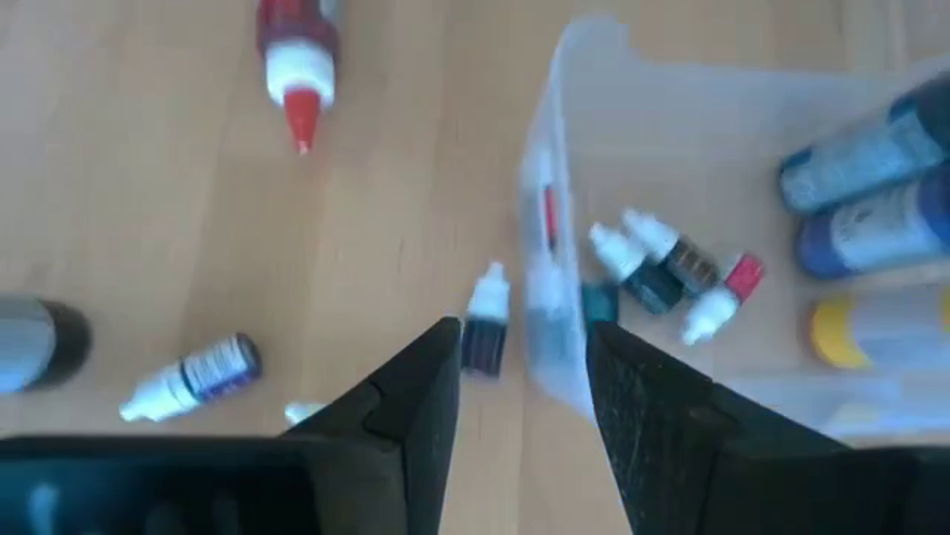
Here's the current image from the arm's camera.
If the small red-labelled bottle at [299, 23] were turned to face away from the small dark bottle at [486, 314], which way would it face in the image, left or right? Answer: Left
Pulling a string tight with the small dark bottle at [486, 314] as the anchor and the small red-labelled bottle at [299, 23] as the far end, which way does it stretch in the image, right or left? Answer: Left
